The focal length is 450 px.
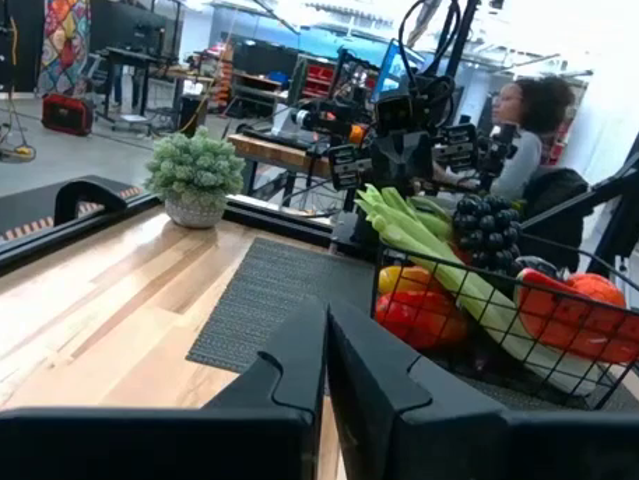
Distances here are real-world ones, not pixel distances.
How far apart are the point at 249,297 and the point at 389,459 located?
0.481 metres

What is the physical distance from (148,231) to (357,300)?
1.039 feet

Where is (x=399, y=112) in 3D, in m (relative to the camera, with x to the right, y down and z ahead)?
(0.106, -0.171, 0.615)

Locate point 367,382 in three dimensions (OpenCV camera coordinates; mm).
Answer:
(7, 22, 72)

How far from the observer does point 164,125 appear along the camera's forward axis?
18.041 feet

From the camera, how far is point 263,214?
82.0 cm

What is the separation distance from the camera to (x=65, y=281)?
18.13 inches

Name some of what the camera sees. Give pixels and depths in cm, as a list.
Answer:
- basket (597,353): 47.4 cm

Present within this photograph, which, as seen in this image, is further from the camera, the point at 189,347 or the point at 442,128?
the point at 442,128

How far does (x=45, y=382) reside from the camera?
32.5 centimetres

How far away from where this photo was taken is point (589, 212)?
2.285 ft

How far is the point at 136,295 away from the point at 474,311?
14.03 inches

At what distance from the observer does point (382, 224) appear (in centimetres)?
47.9

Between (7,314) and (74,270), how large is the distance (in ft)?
0.348

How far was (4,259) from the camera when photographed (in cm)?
44.7

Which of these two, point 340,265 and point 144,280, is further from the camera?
point 340,265

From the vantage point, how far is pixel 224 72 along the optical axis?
5.039m

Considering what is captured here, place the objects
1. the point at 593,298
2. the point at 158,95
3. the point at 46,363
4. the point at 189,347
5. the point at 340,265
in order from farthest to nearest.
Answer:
the point at 158,95 → the point at 340,265 → the point at 593,298 → the point at 189,347 → the point at 46,363
